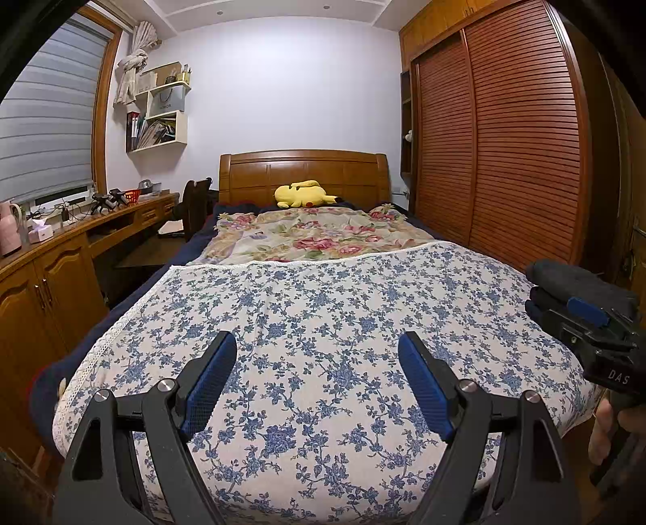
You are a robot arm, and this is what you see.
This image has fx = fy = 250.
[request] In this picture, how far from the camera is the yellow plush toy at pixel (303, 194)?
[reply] 177.1 cm
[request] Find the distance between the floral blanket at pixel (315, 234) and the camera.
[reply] 132.5 cm
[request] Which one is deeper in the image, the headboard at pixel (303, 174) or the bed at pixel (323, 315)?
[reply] the headboard
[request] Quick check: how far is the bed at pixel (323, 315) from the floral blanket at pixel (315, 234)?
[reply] 76.3 cm
